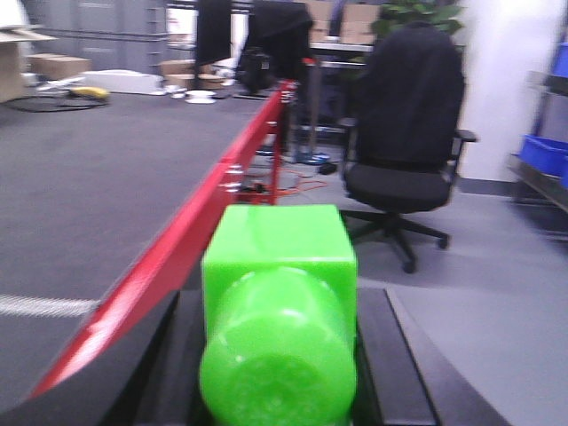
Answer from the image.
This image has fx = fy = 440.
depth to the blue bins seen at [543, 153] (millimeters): 2467
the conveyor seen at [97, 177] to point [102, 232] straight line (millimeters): 280
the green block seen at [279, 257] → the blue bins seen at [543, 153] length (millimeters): 2822
